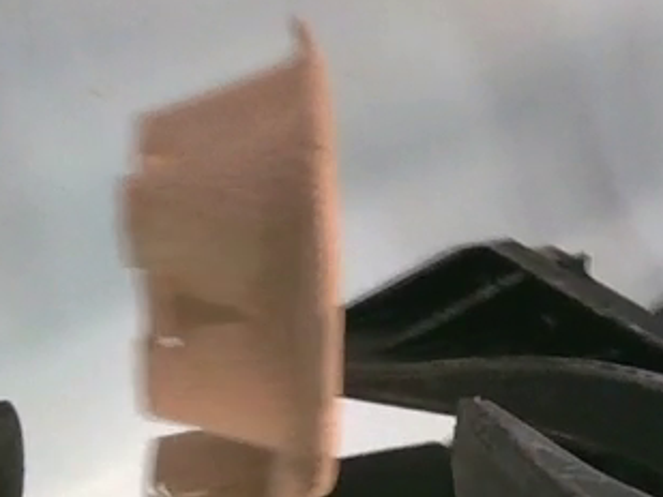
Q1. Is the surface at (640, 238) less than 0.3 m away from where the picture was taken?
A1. no

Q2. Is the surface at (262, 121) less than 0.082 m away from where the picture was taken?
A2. no

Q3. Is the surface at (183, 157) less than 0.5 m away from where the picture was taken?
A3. yes

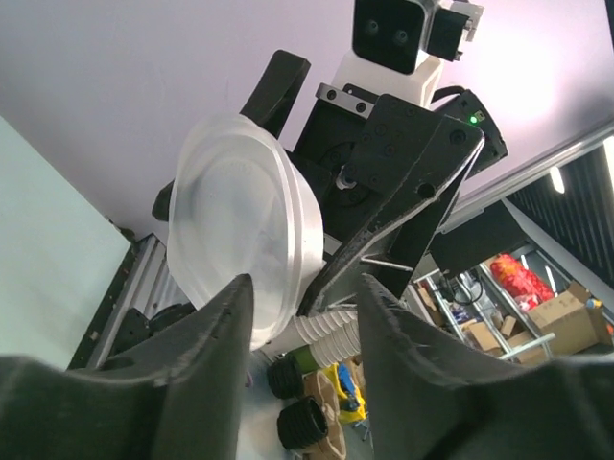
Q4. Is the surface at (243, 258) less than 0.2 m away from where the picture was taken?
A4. yes

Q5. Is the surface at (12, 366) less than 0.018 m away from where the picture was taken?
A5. no

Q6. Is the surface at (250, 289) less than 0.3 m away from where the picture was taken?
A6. yes

